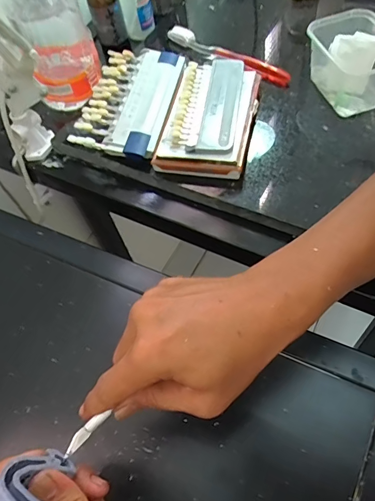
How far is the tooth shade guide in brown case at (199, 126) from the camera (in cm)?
43.4
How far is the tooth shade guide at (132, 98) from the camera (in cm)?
46.3
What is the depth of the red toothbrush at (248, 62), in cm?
50.2
